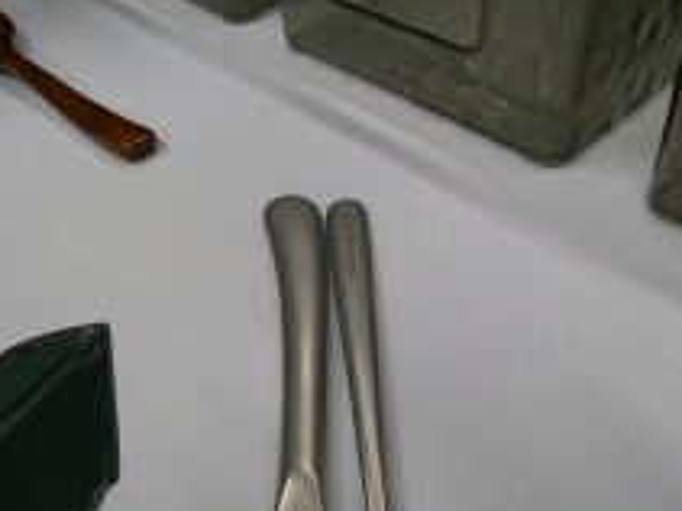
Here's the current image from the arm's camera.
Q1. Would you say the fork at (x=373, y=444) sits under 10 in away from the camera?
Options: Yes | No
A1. Yes

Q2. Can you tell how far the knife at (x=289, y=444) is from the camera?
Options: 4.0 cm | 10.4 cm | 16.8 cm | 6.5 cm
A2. 16.8 cm

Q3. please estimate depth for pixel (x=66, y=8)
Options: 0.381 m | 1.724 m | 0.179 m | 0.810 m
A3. 0.381 m

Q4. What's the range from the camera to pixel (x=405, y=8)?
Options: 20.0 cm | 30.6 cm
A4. 30.6 cm

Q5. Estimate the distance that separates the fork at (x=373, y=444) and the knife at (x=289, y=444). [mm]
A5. 20 mm

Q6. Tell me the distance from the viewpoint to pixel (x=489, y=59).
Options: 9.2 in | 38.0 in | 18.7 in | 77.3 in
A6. 9.2 in

